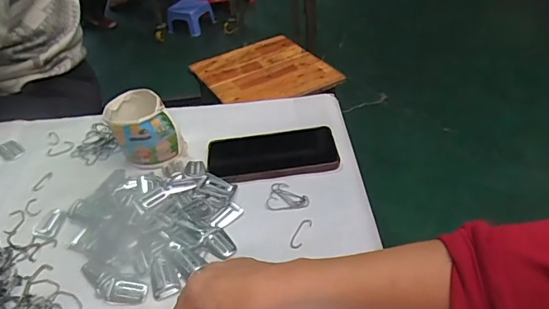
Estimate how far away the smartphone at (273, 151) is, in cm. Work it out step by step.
Edges: (207, 165), (337, 148)
Physical span across the view ≈ 17.3 cm
Span in the image = √((337 − 207)² + (165 − 148)²) = 131 px
Focal length ≈ 430 px
Distance = focal length × physical span / span in the image = 430 × 17.3 / 131 = 56.8 cm
